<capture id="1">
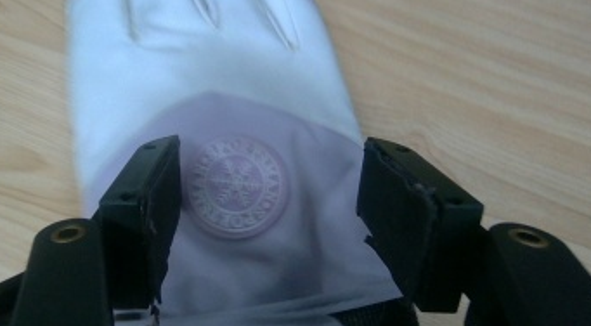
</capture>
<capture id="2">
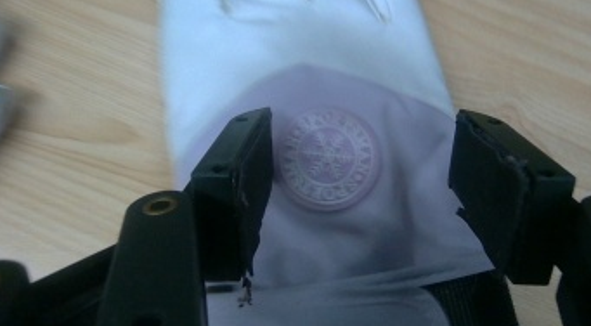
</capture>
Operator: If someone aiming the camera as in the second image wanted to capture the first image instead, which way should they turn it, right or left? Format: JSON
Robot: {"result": "right"}
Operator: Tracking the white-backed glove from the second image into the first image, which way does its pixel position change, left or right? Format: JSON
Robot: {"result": "left"}
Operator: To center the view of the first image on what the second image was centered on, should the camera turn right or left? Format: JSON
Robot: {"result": "left"}
